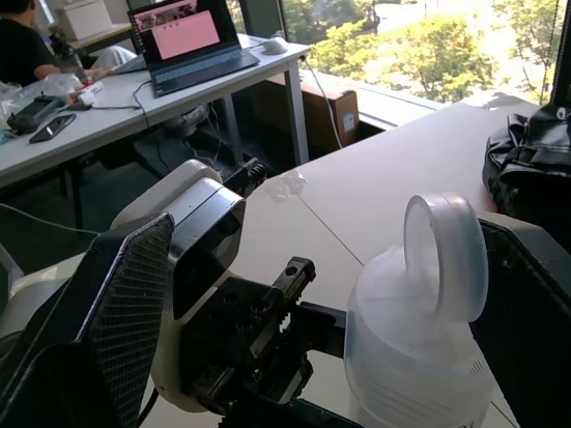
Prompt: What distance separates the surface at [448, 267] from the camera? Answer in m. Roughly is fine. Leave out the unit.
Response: 0.09

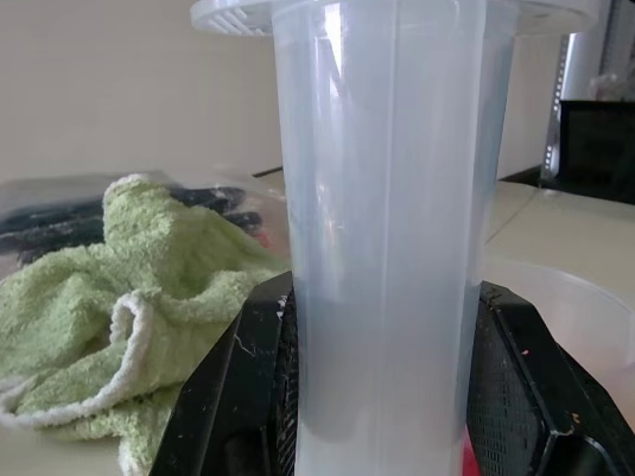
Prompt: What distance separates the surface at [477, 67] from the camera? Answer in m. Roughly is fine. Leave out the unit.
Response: 0.07

